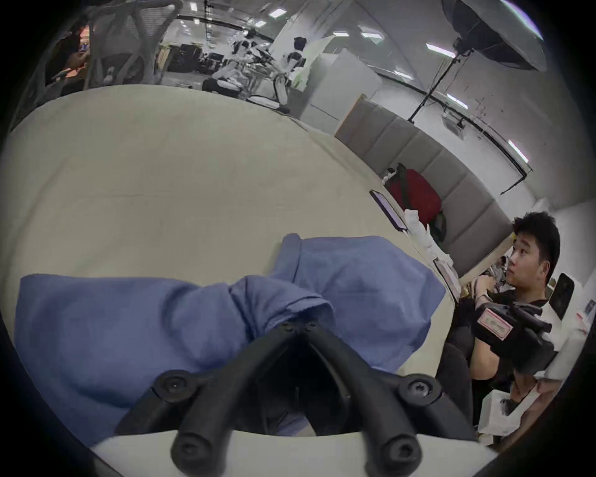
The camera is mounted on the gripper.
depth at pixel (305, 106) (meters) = 2.394
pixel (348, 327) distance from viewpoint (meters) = 0.118
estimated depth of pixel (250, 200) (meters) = 0.199
